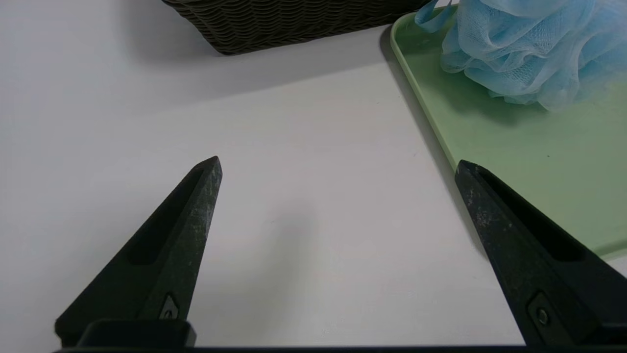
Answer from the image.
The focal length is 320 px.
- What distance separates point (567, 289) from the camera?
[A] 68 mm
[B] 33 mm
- A
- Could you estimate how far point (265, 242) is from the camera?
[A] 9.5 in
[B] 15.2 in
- A
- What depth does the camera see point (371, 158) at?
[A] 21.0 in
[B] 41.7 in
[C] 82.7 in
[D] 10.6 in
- D
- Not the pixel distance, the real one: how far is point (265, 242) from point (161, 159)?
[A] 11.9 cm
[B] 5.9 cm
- A
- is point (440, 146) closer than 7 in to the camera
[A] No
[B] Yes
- A
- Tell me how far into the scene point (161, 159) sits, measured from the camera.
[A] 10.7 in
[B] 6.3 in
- A
